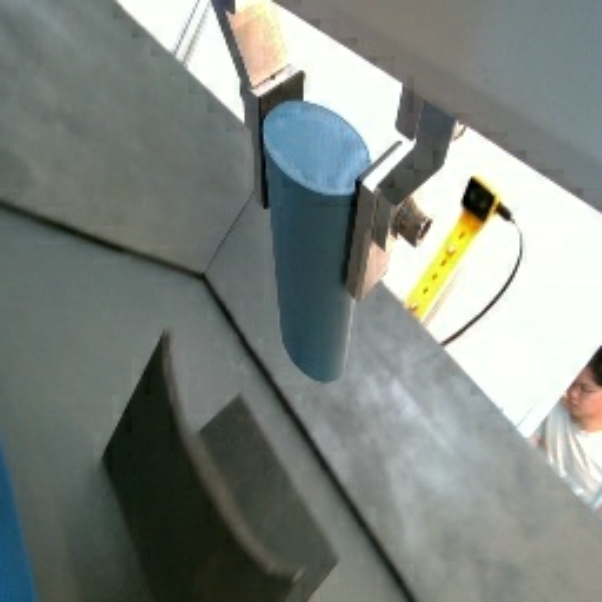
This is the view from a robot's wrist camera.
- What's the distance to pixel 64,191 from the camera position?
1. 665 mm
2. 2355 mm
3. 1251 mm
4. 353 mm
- 4
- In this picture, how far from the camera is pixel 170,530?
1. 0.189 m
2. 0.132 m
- 1
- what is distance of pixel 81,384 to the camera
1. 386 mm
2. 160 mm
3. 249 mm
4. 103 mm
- 3
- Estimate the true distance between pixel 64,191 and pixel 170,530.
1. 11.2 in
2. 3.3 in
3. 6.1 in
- 1
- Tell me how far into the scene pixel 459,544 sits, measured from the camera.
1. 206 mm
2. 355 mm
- 2
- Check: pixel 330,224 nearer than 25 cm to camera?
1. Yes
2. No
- 1
